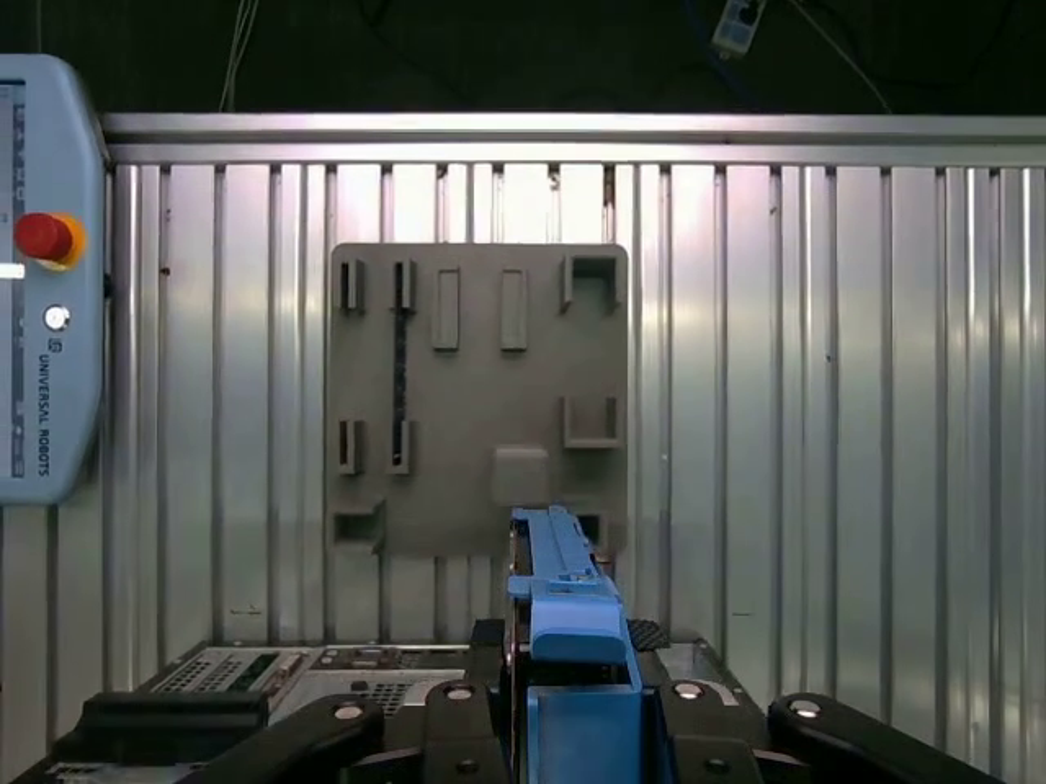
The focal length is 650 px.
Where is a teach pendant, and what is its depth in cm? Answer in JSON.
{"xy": [41, 278], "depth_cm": 42.0}
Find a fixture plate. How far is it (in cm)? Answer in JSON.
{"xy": [478, 394], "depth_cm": 44.9}
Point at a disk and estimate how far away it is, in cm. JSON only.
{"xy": [556, 596], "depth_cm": 13.8}
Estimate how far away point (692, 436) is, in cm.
46.0
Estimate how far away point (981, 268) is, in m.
0.46
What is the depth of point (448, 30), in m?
1.30
